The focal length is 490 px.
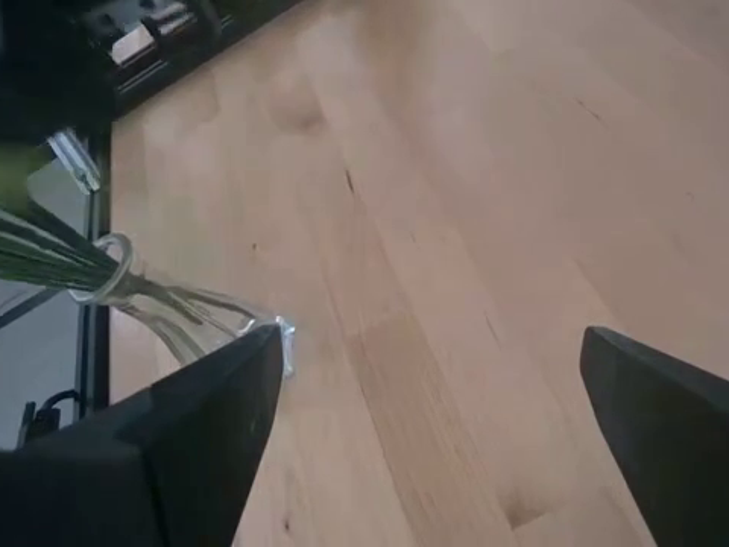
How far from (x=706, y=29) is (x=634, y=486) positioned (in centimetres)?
34.0

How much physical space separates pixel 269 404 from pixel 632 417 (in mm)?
68

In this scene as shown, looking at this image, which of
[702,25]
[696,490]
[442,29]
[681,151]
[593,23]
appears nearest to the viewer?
[696,490]

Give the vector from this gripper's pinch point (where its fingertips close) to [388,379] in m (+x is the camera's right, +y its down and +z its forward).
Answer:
(-0.002, 0.042, 0.173)

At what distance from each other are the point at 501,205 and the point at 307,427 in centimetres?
17.9

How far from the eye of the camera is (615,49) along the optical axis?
327 millimetres

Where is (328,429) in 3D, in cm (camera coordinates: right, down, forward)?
(-2.0, 8.9, 28.2)

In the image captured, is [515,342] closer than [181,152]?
Yes

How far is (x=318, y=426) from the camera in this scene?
28.6cm

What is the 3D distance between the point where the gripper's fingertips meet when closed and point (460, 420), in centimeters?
15.9

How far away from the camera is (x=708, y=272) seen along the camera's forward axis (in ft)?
0.77

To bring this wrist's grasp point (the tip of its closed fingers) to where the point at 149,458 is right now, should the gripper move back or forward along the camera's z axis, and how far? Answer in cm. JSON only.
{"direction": "back", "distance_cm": 4.9}

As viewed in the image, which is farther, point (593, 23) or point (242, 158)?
point (242, 158)

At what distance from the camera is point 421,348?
0.28 meters

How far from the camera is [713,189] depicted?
25.3cm

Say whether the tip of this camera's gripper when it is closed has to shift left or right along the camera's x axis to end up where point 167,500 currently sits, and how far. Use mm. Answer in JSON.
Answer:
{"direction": "left", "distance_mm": 41}

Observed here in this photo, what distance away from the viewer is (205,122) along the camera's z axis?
0.50 metres

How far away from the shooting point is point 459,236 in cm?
30.8

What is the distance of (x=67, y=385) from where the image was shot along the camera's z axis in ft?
1.29

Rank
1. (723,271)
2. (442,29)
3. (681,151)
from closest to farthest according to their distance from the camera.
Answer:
1. (723,271)
2. (681,151)
3. (442,29)

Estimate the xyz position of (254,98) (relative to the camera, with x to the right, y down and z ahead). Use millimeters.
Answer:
(-107, -172, 486)

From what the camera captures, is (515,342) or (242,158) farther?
(242,158)

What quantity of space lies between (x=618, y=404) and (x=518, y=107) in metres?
0.29

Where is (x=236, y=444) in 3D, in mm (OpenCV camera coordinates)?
(-21, 28, 83)

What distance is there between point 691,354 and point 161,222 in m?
0.41

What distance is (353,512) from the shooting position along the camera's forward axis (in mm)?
253

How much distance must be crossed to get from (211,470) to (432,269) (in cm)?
24.1
